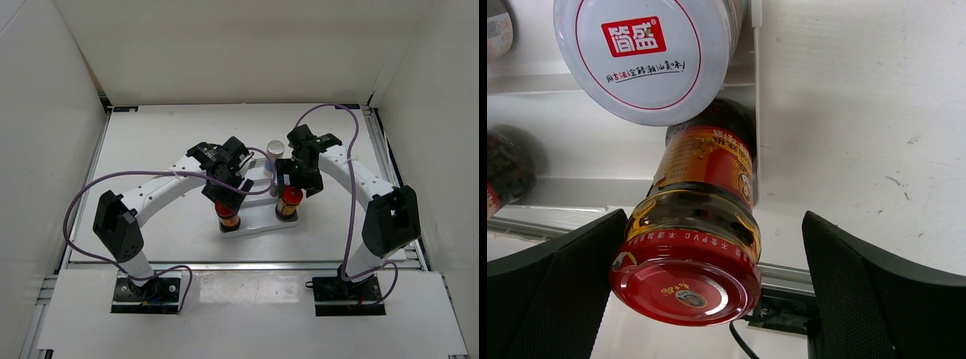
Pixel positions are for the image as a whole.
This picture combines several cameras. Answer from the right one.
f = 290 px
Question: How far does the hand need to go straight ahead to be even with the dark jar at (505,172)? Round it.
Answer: In the gripper's forward direction, the gap from the tips to the dark jar at (505,172) measures 7 cm.

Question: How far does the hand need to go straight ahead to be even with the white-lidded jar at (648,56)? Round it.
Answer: In the gripper's forward direction, the gap from the tips to the white-lidded jar at (648,56) measures 2 cm.

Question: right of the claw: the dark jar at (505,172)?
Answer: No

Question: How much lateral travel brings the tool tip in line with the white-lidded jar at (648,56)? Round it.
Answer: Seen from the wrist camera, the white-lidded jar at (648,56) is offset from the fingertips by 2 cm left.

